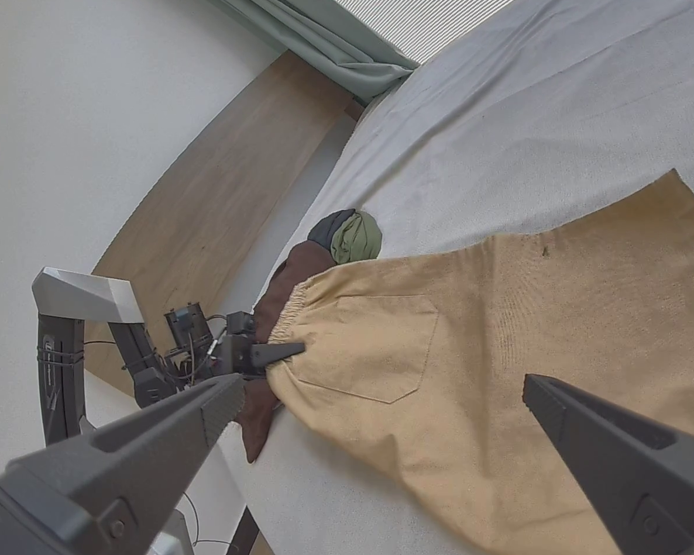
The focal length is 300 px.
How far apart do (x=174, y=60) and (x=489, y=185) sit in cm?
130.1

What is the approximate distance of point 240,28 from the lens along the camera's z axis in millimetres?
1080

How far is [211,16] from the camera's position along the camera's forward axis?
1016 millimetres

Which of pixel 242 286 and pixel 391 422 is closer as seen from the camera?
pixel 391 422

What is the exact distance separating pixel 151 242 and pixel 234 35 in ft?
3.25

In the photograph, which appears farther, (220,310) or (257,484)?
(220,310)

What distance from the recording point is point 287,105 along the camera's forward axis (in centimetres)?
114.1

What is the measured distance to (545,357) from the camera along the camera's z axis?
0.673 ft

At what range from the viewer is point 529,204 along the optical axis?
28.6 cm

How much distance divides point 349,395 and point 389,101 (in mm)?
1110

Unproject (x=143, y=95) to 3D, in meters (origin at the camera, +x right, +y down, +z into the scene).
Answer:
(-0.783, -0.634, 0.890)

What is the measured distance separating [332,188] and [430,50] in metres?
0.74

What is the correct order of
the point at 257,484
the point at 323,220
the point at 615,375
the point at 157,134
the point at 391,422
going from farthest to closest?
1. the point at 157,134
2. the point at 323,220
3. the point at 257,484
4. the point at 391,422
5. the point at 615,375

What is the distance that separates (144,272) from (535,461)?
3.362 feet

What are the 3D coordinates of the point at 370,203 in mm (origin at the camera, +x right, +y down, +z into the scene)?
(52, -164, 658)

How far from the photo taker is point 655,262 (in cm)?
15.5

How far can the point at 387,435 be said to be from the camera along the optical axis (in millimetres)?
247

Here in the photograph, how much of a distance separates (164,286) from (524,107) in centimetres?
102.5

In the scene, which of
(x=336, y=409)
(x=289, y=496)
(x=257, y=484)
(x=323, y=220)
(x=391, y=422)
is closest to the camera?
(x=391, y=422)

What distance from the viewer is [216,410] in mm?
88

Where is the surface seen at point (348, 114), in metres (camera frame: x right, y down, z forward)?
(-0.005, -0.764, 1.300)

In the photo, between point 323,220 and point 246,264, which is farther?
point 246,264

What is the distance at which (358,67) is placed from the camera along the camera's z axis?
107.6 centimetres
